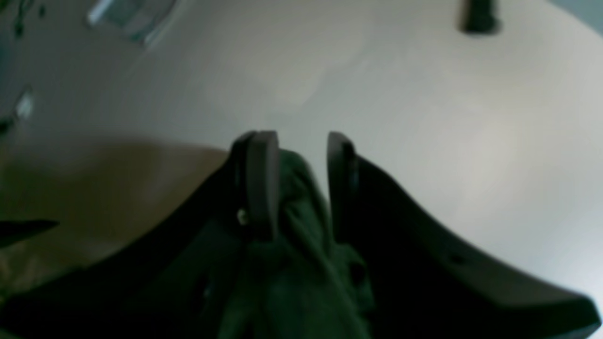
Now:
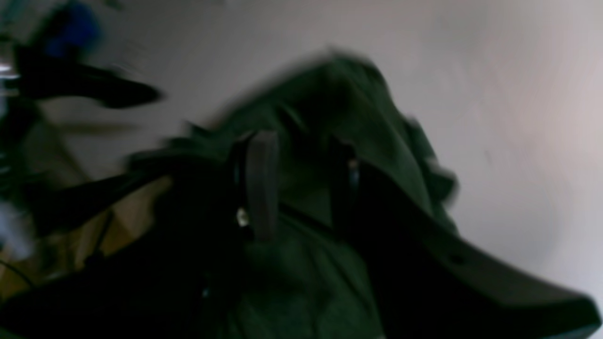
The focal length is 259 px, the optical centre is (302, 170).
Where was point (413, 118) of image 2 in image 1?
hidden
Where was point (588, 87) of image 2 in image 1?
[534, 225]
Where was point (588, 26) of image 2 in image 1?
[535, 154]
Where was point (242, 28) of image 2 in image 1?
[161, 95]
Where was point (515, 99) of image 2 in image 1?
[466, 232]
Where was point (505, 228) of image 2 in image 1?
out of view
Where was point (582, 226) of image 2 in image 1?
out of view
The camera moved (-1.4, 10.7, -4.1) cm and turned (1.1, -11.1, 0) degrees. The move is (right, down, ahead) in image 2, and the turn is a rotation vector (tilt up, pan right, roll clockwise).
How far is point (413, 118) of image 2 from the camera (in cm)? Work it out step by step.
In image 1: hidden, so can't triangulate
Estimated depth ~ 22.3 cm
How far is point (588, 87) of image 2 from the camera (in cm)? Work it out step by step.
In image 1: (534, 225)
Lens distortion: too large to triangulate
Estimated depth ~ 19.2 cm
